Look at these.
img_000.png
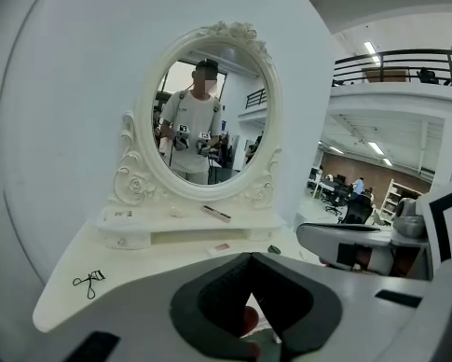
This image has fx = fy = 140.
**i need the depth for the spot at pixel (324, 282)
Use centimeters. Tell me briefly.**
It's about 5.2 cm away.

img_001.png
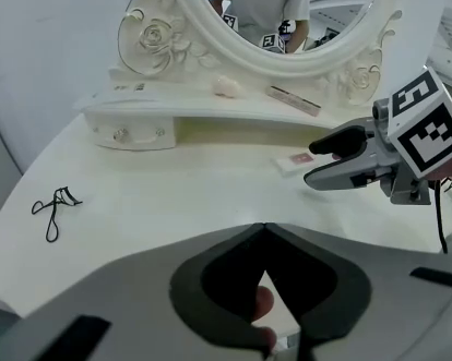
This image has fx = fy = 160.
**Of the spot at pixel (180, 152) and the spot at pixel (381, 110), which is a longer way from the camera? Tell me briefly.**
The spot at pixel (180, 152) is further.

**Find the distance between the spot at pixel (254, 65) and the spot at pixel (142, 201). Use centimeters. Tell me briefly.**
Approximately 31.7 cm.

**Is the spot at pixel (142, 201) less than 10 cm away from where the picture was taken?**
nope

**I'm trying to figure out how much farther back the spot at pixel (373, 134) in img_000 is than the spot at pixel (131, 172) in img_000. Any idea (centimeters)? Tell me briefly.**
The spot at pixel (373, 134) in img_000 is farther by 215.7 cm.

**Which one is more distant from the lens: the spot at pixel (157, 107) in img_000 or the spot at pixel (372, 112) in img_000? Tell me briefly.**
The spot at pixel (372, 112) in img_000 is more distant.

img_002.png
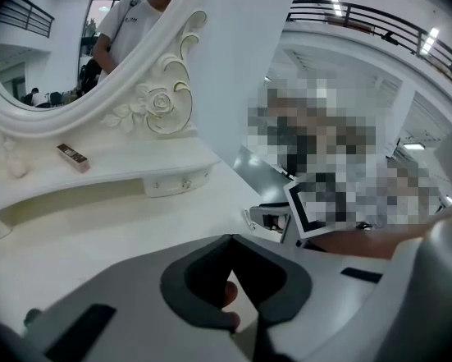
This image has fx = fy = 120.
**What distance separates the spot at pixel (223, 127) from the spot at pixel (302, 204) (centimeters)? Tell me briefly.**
They're about 41.5 cm apart.

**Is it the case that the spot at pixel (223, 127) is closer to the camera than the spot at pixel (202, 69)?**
nope

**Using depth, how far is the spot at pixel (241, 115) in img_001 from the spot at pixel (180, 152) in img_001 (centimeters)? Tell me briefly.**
Around 13.5 cm, point to point.

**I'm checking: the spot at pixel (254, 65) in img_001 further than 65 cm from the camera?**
nope

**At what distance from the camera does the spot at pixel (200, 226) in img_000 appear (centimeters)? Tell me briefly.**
About 47.7 cm from the camera.

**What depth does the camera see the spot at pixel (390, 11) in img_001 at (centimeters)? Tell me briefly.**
I'd say 13.1 cm.

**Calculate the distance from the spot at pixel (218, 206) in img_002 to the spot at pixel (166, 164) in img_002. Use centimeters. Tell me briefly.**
It comes to 15.6 cm.

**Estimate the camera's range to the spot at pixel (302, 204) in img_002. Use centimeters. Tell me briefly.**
That's 11.7 cm.

